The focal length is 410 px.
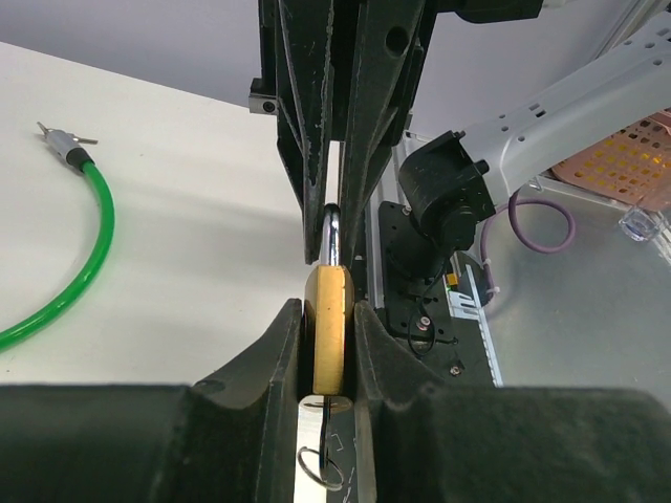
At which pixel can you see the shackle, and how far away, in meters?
(331,233), 0.142 meters

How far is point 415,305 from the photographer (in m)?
0.421

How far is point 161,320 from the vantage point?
344mm

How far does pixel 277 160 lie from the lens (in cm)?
54.2

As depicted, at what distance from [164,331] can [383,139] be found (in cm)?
25.0

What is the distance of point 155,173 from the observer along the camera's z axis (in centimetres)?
46.1

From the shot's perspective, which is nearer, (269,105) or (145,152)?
(269,105)

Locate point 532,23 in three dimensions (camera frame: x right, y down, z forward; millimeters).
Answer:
(275, -332, 570)

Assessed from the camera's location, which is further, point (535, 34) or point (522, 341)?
point (535, 34)

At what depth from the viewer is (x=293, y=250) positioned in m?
0.441

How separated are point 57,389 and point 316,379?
8.5cm

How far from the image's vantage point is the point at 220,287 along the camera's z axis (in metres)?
0.383

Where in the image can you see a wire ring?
(320, 461)

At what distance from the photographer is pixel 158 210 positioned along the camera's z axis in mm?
426

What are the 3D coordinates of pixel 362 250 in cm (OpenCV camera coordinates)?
(2.9, -0.8, 49.3)

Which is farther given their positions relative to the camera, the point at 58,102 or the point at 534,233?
the point at 534,233

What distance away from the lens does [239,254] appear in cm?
41.7

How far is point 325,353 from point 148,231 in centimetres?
34.5

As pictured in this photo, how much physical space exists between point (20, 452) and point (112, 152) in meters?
0.510
